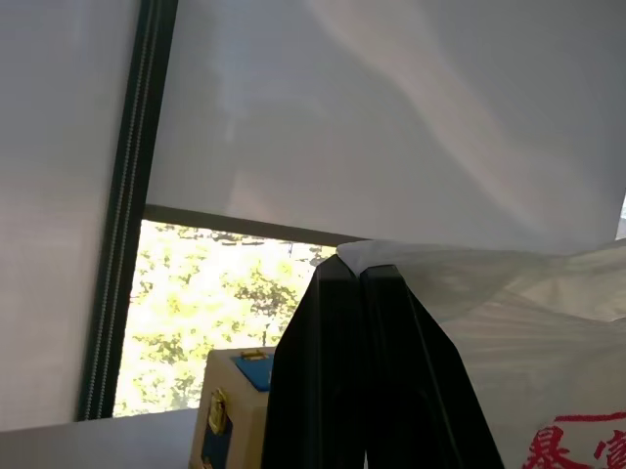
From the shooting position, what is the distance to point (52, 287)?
0.466 metres

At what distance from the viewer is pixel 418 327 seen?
0.069 meters

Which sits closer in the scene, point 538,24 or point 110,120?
point 110,120

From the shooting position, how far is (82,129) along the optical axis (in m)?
0.431

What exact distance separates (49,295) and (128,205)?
0.474 feet

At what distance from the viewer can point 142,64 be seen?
43.7cm

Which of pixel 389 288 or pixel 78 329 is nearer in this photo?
pixel 389 288

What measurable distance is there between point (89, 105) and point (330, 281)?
0.459 meters

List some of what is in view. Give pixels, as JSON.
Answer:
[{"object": "wooden box", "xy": [231, 409]}]

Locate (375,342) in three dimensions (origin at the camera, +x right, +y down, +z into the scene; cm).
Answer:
(1.1, 1.8, 6.6)

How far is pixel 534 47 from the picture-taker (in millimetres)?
785

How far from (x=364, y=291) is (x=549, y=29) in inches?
38.55

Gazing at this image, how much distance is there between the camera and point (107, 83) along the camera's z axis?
43.1cm

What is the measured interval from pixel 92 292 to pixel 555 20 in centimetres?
100.5

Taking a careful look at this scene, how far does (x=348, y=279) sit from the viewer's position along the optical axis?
0.270 ft

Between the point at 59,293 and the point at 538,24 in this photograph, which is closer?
the point at 59,293

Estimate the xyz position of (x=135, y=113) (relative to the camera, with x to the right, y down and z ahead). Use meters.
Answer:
(-0.203, -0.148, 0.446)

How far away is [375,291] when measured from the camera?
0.248ft
